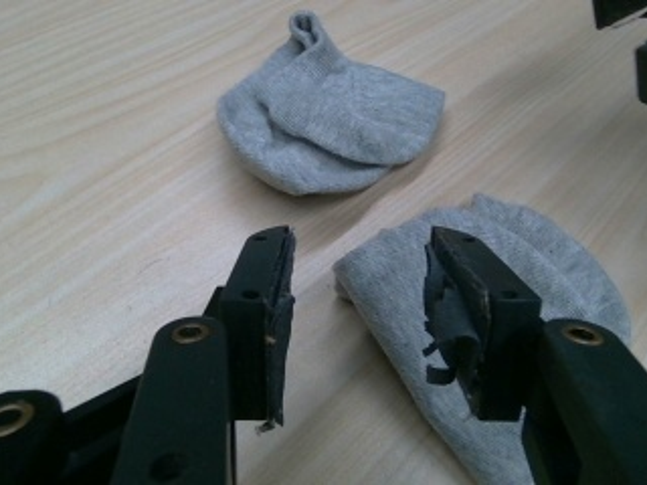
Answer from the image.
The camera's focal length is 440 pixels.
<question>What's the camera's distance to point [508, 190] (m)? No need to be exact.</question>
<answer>0.18m</answer>
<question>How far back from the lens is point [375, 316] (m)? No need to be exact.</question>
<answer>0.12m</answer>
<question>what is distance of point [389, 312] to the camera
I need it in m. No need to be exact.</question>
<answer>0.12m</answer>
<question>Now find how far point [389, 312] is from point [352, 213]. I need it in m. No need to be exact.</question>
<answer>0.06m</answer>
